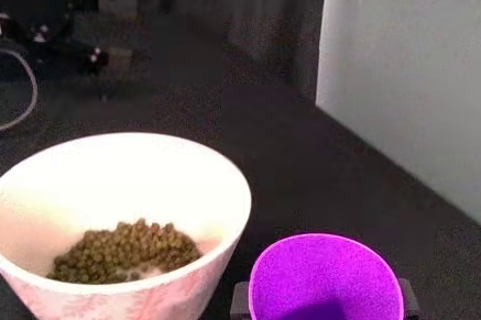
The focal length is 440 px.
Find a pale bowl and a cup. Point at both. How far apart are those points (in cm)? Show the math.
Pale bowl: pixel (8, 202), depth ≈ 22.3 cm
Cup: pixel (323, 306), depth ≈ 16.5 cm
Gap across the image ≈ 16.2 cm
Depth gap = 22.3 - 16.5 = 5.8 cm
Distance = √(gap across the image² + depth gap²) = √(16.2² + 5.8²) = 17.2 cm
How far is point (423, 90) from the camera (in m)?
0.779
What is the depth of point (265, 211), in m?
0.363
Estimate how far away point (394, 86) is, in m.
0.833
